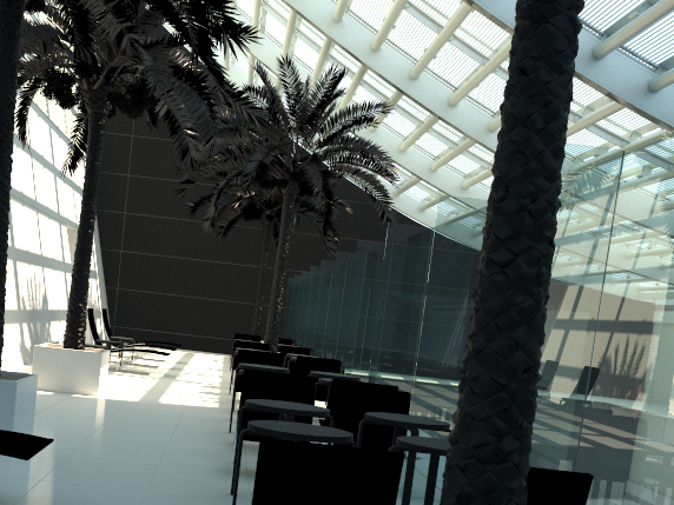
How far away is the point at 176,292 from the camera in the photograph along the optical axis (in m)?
33.8

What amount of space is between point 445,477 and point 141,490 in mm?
4411

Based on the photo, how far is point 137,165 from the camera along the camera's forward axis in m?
33.9

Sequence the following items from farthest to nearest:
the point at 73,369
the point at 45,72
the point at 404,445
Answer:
the point at 45,72, the point at 73,369, the point at 404,445

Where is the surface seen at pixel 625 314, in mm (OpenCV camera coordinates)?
(1589, 360, 5896)

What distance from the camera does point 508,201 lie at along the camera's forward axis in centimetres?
390

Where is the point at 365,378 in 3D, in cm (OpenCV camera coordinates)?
(42, 179, 1469)

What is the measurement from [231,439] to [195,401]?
4215 millimetres

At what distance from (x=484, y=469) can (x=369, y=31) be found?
19.0 meters

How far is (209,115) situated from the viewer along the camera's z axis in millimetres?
14790

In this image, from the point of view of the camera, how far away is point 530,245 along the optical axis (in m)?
3.85

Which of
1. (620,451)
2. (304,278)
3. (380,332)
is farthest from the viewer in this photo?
(304,278)

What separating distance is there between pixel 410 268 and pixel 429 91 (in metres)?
10.7

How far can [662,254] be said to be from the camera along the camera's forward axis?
554 centimetres

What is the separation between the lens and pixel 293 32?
24987mm

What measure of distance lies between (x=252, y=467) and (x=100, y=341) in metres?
12.8

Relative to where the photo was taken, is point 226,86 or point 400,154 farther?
point 400,154

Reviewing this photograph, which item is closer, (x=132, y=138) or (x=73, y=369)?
(x=73, y=369)

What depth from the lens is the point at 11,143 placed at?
942 cm

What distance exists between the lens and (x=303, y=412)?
7.83m

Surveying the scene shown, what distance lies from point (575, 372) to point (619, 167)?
1215 mm

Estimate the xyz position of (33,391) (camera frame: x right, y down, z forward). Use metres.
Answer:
(-2.88, 1.29, 9.51)
